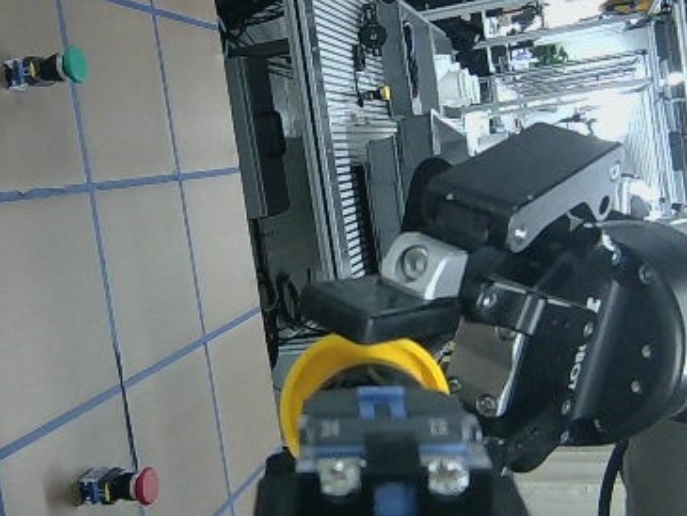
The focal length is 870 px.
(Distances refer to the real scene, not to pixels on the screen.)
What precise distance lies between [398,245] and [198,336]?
3.464ft

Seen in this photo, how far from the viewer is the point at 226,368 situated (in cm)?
133.0

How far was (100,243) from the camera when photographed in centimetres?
102.4

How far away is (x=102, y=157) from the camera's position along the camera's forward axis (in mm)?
1047

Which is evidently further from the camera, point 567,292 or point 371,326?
point 567,292

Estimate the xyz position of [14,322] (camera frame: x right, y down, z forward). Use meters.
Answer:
(-0.327, 0.064, 0.861)

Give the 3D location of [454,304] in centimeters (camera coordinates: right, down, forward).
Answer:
(2.7, 1.1, 21.7)

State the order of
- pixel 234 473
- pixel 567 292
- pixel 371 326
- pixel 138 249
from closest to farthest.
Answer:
1. pixel 371 326
2. pixel 567 292
3. pixel 138 249
4. pixel 234 473

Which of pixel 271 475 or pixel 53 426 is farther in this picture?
pixel 53 426

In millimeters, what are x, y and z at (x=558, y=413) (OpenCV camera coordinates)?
(64, 46, 266)

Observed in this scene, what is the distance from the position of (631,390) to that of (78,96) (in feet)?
2.83

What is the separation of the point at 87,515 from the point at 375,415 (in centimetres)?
88.1

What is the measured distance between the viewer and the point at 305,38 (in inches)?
77.78

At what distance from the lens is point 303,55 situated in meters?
1.98

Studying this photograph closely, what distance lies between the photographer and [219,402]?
129.6cm

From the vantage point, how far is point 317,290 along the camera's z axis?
0.21 m

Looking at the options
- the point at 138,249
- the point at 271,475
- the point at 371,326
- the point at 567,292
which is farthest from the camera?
the point at 138,249

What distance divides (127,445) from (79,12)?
1.712 feet

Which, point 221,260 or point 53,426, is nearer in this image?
point 53,426

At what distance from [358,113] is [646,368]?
205.1 centimetres

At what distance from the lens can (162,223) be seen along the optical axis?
118.1cm

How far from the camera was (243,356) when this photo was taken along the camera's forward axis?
1.40m

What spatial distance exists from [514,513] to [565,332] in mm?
121
